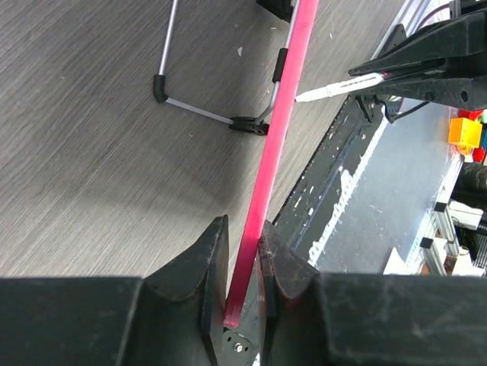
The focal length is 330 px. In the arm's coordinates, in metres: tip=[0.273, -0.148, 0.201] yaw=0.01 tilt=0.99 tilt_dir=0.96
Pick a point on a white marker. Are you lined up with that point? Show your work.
White marker: at (367, 80)
Where the gripper would land if lowered vertically: (101, 185)
Gap right in the picture ≈ 0.171 m
Gap up in the picture ≈ 0.089 m
Picture right, in the arm's axes = (cos(yaw), sin(yaw)) = (cos(0.01), sin(0.01)) = (1.000, 0.010)
Picture up, in the arm's axes = (-sin(yaw), cos(yaw)) = (-0.010, 1.000)
Move = gap right * picture right + gap up * picture up = 0.171 * (1.000, 0.010) + 0.089 * (-0.010, 1.000) = (0.170, 0.091) m
Goal = tip + move = (0.273, -0.148) + (0.170, 0.091) = (0.443, -0.057) m
Distance to move = sqrt(0.170^2 + 0.091^2) = 0.193 m
Lined up (within 0.02 m)? 0.193 >= 0.02, so no
